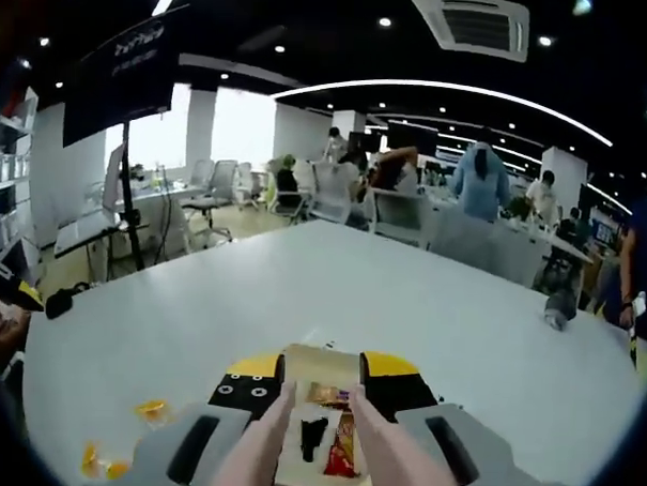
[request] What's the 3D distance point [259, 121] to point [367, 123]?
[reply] I get 301 centimeters.
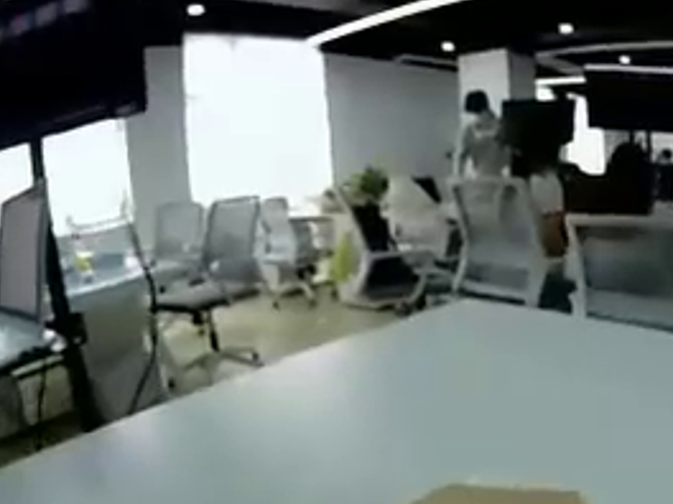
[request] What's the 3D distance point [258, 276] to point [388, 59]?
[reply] I get 443 centimeters.
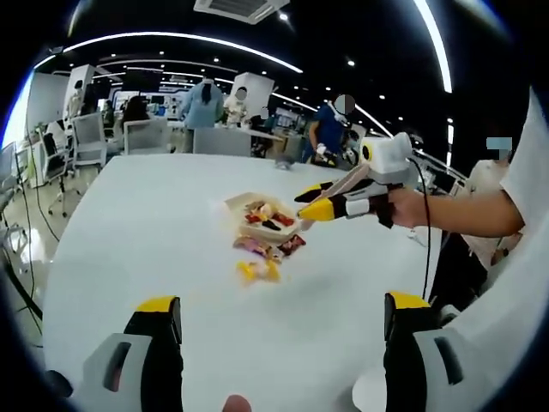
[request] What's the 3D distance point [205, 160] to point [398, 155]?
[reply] I get 87 centimeters.
